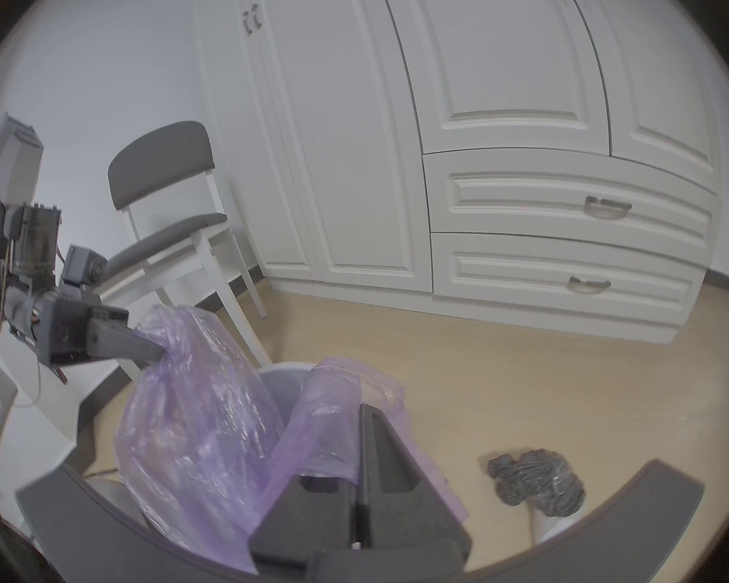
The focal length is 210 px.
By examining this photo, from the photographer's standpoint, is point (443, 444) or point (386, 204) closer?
point (443, 444)

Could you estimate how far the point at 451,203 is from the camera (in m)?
0.45

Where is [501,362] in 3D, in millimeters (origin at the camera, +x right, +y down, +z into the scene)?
(325, 164, 445)

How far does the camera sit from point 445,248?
51.1cm

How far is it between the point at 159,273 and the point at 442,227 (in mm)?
619

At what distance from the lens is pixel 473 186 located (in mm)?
403

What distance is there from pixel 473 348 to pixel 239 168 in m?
0.99

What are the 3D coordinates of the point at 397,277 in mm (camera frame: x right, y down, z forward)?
(98, -41, 630)

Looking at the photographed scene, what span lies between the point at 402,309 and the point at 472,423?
1.357 ft

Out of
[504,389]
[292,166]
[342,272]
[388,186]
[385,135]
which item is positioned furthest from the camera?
[342,272]

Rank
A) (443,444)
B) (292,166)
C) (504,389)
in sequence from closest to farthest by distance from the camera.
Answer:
1. (443,444)
2. (504,389)
3. (292,166)

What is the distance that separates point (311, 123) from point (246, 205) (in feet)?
1.49

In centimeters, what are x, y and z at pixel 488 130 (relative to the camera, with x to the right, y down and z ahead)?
(24.6, -31.5, 32.9)

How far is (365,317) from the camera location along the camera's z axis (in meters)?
0.71

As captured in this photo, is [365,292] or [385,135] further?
[365,292]

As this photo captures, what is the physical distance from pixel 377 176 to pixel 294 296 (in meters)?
0.64

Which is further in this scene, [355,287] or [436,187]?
[355,287]

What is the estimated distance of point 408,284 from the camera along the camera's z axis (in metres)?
0.63

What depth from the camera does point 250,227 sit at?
2.731 ft

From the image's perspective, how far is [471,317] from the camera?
0.59m

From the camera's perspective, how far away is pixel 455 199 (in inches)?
17.20

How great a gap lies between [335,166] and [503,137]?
1.325 feet

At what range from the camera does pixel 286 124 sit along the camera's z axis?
50.9cm
